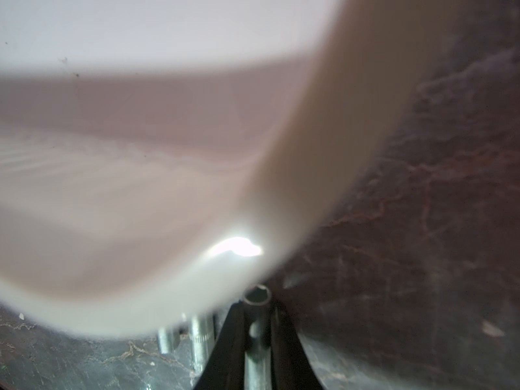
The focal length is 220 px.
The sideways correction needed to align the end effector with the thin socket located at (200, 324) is 3 centimeters left.
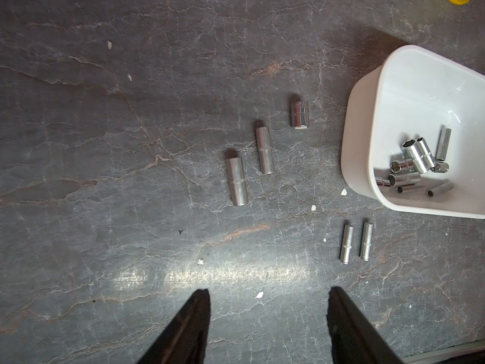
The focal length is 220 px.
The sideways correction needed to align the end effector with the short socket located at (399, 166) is 18 centimeters right.
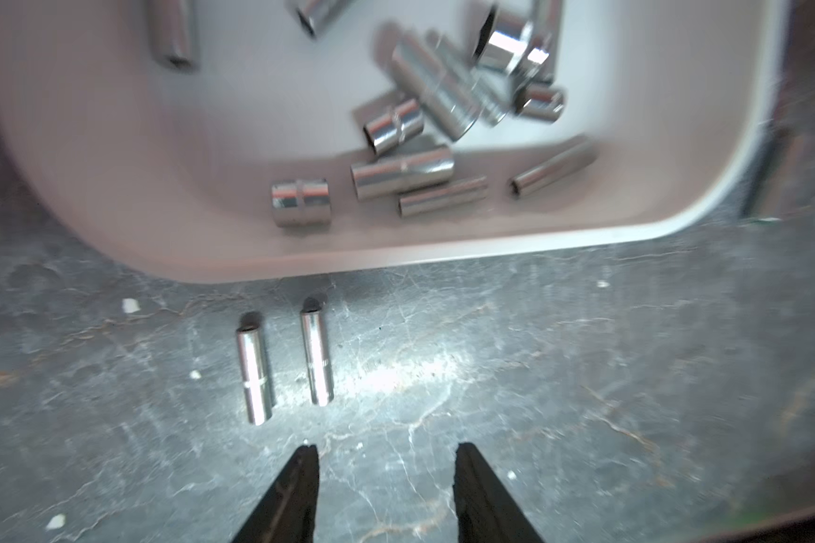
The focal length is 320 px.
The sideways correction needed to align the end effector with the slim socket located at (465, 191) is 4 centimeters right.
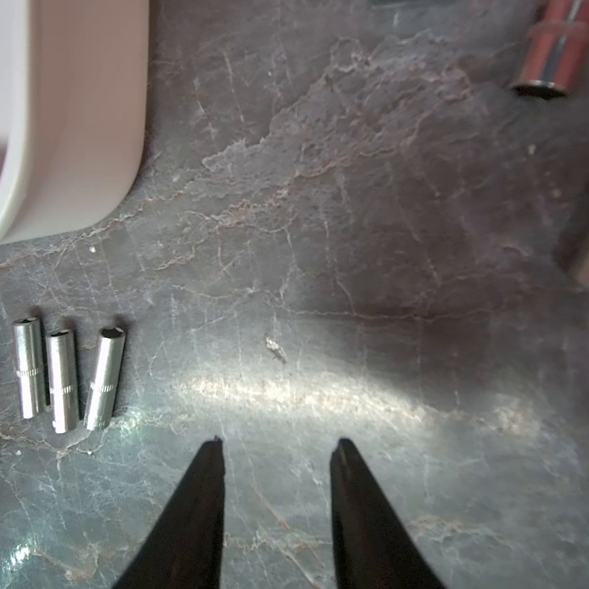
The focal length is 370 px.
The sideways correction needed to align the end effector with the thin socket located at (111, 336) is 7 centimeters left.
